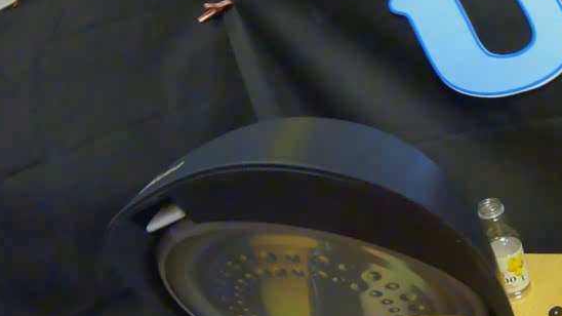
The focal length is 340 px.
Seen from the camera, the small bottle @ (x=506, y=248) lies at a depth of 14.4 in.
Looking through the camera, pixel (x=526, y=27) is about 14.7 in away.
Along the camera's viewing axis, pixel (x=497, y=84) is 17.5 in out.
